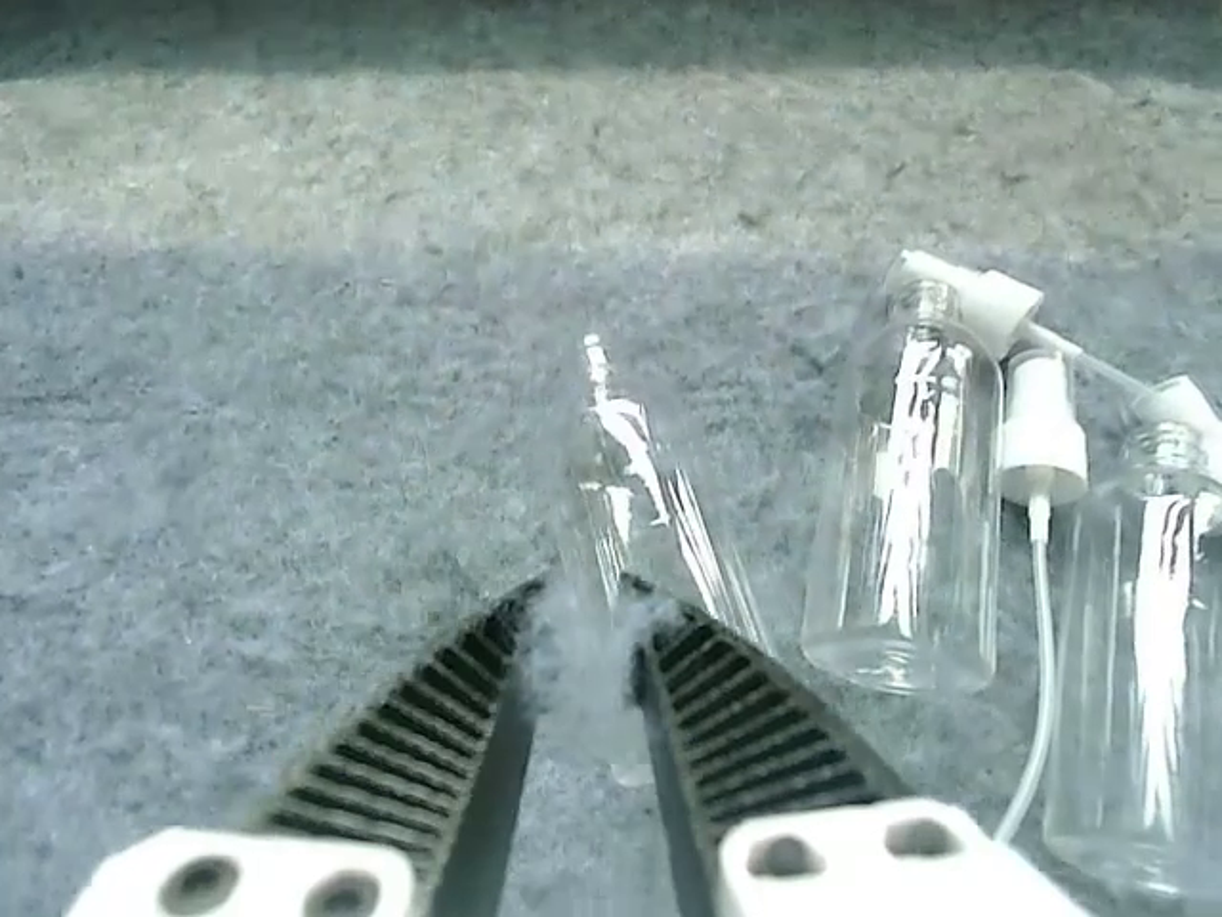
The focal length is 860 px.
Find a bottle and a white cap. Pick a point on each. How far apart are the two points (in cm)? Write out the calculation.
Bottle: pixel (902, 587), depth ≈ 21.3 cm
White cap: pixel (999, 304), depth ≈ 24.5 cm
Offset across the image ≈ 8.4 cm
Depth offset = 24.5 - 21.3 = 3.2 cm
Total distance = √(offset across the image² + depth offset²) = √(8.4² + 3.2²) = 9.0 cm
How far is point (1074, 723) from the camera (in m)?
0.209
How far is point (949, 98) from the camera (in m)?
0.318
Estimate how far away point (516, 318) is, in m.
0.266
